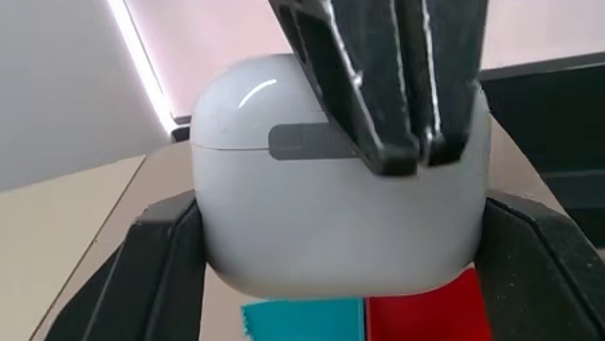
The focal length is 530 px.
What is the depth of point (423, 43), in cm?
6.0
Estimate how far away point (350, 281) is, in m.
0.092
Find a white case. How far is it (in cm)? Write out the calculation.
Position in the image: (301, 216)
Endpoints: (193, 177), (487, 177)
Size in the image = 487 - 193 = 294 px
Actual size ≈ 4.9 cm
Distance = focal length · actual size / size in the image = 530 · 4.9 / 294 = 8.8 cm
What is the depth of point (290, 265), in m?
0.092
